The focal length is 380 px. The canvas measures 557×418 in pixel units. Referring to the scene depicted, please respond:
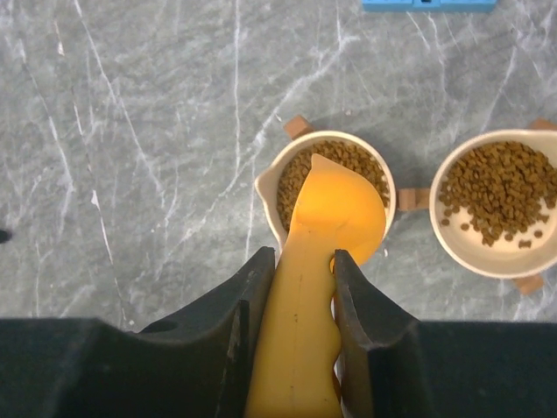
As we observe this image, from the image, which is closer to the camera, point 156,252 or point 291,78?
point 291,78

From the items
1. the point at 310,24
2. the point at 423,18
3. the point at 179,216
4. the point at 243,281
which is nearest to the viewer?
the point at 243,281

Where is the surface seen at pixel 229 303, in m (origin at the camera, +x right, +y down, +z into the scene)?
(-0.011, 0.022, 0.090)

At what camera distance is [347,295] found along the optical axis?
93 mm

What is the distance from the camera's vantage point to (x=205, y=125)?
452 mm

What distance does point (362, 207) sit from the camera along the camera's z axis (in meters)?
0.187

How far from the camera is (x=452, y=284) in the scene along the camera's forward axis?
37.4 centimetres

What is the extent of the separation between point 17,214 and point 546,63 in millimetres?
658

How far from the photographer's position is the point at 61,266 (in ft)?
1.734

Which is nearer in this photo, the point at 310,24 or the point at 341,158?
the point at 341,158

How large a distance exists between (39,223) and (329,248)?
51.5 centimetres

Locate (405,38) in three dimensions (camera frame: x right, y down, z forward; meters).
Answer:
(0.130, -0.175, 0.376)

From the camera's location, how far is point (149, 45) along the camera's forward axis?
47.0cm

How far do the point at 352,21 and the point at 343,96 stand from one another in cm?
7.9

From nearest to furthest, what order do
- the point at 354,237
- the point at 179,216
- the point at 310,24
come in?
the point at 354,237 → the point at 310,24 → the point at 179,216

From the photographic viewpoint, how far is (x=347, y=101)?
398 mm

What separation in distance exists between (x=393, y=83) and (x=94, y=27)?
37.6 centimetres

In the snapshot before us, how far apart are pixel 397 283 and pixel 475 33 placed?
26.4 cm

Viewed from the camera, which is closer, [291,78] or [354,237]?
[354,237]

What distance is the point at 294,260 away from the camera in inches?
5.19

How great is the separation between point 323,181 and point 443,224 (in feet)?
0.696

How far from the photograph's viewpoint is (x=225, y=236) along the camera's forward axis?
0.451 metres

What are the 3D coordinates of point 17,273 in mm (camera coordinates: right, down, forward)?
(-353, 88, 553)
